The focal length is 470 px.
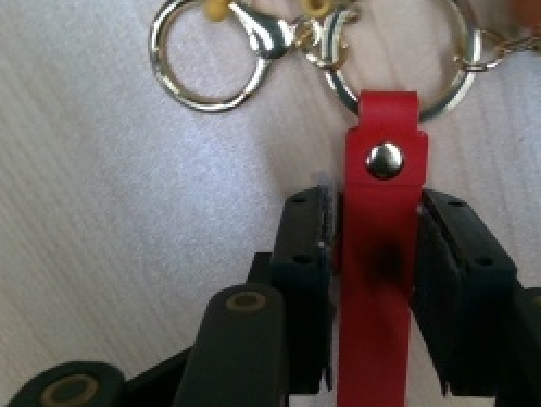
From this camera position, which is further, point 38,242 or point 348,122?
point 38,242

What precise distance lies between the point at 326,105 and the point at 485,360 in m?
0.06

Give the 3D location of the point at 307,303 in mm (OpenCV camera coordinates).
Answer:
(6, 15, 72)

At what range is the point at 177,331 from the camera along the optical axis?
12.4cm

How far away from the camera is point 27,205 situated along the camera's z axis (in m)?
0.12

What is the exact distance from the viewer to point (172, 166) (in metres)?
0.11

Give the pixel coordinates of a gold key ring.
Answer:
[403,40]

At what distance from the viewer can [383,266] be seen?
0.09 m

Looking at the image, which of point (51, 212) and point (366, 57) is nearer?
point (366, 57)

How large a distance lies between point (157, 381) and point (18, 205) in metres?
0.07

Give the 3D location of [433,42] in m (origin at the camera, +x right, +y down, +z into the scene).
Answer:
(0.033, -0.033, 0.092)

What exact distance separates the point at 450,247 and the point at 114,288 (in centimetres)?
8.4

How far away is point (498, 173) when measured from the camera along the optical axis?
99mm

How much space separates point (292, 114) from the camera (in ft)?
0.33

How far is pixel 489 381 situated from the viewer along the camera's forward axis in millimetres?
71

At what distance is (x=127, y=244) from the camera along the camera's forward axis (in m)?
0.12

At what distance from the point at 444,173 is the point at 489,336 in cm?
4.2

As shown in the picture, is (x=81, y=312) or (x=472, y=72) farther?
(x=81, y=312)
